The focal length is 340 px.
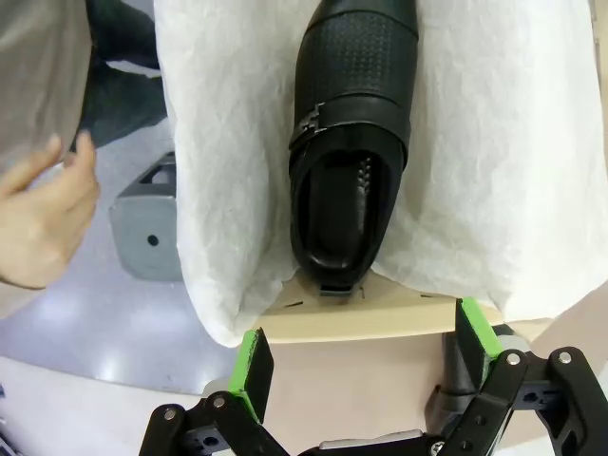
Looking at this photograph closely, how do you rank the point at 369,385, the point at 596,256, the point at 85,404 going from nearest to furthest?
the point at 596,256, the point at 369,385, the point at 85,404

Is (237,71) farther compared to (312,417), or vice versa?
(312,417)

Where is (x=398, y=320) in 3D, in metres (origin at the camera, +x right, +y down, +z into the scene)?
(0.067, 0.062, 0.237)

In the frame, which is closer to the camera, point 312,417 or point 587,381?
point 587,381

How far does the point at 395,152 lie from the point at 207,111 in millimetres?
114

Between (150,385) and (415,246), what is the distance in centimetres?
195.1

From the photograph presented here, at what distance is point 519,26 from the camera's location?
0.483 feet

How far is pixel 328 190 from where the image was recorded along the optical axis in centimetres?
21.9

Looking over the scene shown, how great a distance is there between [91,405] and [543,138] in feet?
8.492

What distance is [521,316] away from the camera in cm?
21.6

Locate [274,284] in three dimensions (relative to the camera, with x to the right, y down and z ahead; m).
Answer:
(-0.025, 0.040, 0.271)

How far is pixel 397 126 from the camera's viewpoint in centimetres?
19.9

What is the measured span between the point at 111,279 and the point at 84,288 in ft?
0.698

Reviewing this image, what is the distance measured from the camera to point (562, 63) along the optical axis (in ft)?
0.535

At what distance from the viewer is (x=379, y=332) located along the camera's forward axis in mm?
234

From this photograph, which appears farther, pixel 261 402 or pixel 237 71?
pixel 237 71

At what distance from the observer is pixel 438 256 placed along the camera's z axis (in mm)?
254

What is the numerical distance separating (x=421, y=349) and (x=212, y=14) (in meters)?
0.392

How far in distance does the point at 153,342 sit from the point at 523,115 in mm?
1778

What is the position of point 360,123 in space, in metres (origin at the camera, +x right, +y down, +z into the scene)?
(0.032, -0.065, 0.194)

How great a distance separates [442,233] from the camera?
24.2 cm

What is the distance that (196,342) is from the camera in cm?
154.8

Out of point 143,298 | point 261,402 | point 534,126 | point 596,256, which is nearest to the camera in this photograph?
point 261,402
